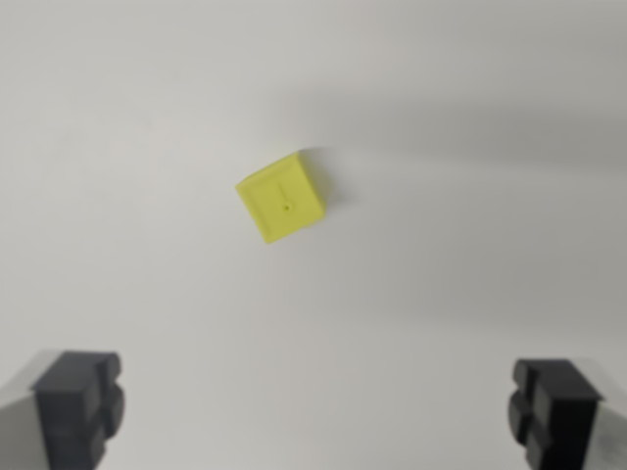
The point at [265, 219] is 5 centimeters above the table.
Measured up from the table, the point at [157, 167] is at 0 centimeters.
